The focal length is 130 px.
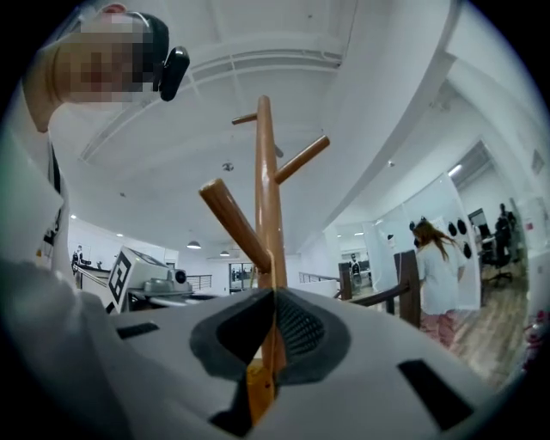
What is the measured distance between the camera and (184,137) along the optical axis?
6.456ft

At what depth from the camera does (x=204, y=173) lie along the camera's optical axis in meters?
2.902

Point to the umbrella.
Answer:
(258, 387)

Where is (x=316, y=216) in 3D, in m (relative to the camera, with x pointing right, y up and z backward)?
(1.014, 0.093, -3.178)

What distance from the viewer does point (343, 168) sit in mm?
1645

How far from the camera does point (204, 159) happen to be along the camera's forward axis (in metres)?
2.530

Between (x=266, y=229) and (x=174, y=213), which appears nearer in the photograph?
(x=266, y=229)

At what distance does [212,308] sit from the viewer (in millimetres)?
65

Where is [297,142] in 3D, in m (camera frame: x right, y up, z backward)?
(0.436, 1.602, -2.392)

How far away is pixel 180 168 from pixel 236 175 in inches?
56.65

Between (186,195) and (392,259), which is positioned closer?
(392,259)

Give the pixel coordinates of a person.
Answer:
(434, 275)

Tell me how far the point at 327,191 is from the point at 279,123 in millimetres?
1532

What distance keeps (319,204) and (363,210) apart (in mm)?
1675

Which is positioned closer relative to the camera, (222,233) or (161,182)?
(161,182)

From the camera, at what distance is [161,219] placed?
168.40 inches

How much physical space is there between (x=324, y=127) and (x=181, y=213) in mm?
5271

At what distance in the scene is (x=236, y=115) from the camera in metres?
1.794

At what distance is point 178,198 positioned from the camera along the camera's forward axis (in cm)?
358.9
